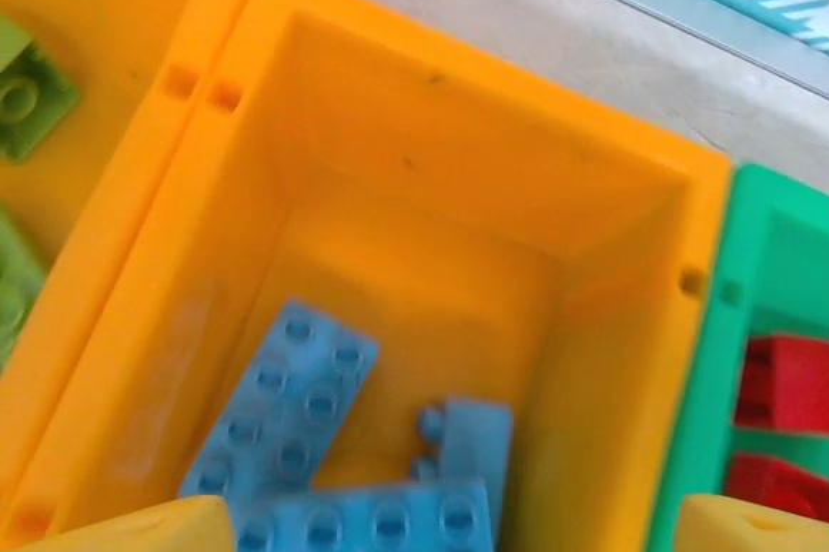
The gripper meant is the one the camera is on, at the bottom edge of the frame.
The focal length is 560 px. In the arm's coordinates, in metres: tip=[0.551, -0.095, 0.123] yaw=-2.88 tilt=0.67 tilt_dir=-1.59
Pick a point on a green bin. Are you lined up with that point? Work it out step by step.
Green bin: at (799, 256)
Spot straight below the gripper: (410, 492)
Gap right in the image ≈ 0.106 m
Gap up in the image ≈ 0.060 m
Image right, in the arm's axes = (cos(yaw), sin(yaw)) = (cos(-2.88), sin(-2.88)) = (-0.966, -0.259)
Image up, in the arm's axes = (-sin(yaw), cos(yaw)) = (0.259, -0.966)
Move = gap right × image right + gap up × image up = 0.106 × (-0.966, -0.259) + 0.060 × (0.259, -0.966) = (-0.087, -0.085) m
Goal = tip + move = (0.551, -0.095) + (-0.087, -0.085) = (0.464, -0.180) m
Distance to move = √((-0.087)² + (-0.085)²) = 0.122 m
Lined up (within 0.02 m)? 0.122 ≥ 0.02, so no
